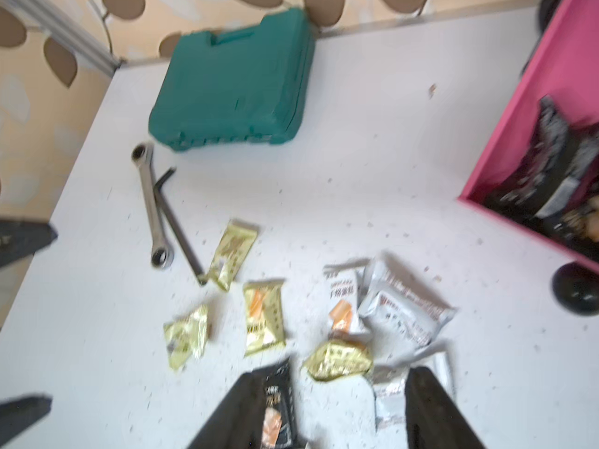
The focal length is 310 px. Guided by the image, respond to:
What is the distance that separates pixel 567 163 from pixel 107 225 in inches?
23.84

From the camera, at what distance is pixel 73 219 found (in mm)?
590

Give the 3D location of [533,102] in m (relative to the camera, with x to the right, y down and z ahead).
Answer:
(0.160, -0.077, 0.196)

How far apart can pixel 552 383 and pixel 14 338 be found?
73.9cm

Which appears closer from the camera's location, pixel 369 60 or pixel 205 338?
pixel 205 338

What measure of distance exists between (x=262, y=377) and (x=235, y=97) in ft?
1.099

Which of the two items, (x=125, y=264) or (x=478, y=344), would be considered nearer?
(x=478, y=344)

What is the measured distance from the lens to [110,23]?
61.6cm

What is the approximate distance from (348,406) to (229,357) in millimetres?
151

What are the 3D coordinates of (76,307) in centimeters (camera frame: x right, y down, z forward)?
(-33.9, 11.7, 51.7)

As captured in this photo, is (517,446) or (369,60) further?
(369,60)

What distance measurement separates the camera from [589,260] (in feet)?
0.549

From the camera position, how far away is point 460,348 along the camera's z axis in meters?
0.288

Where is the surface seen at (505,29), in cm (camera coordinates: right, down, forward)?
(26.0, -22.9, 36.2)

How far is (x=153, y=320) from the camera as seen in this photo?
44.9 centimetres

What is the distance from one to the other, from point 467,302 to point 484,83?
24.3cm

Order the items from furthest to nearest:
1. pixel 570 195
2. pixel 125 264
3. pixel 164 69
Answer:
pixel 164 69 → pixel 125 264 → pixel 570 195

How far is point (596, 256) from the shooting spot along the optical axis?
0.167 m

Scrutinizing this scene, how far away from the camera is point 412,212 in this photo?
34.4 cm

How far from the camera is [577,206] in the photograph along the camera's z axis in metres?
0.174

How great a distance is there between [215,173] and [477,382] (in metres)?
0.410

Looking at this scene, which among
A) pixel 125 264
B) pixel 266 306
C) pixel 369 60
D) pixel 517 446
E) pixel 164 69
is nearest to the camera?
pixel 517 446

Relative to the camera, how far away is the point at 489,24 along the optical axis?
374 millimetres
